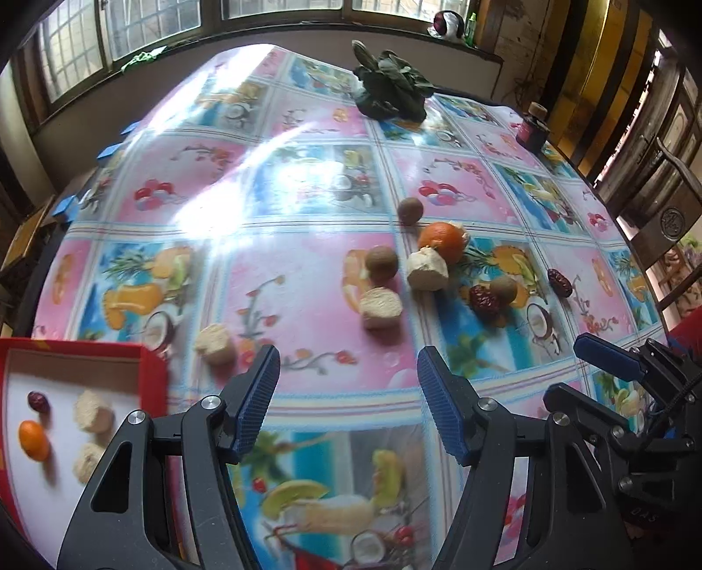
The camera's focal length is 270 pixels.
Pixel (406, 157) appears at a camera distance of 29 centimeters.
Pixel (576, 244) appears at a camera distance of 24 centimeters.
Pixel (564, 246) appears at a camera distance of 24 centimeters.
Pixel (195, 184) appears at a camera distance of 24 centimeters.
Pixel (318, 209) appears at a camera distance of 23 centimeters.
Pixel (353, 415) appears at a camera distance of 14 centimeters.
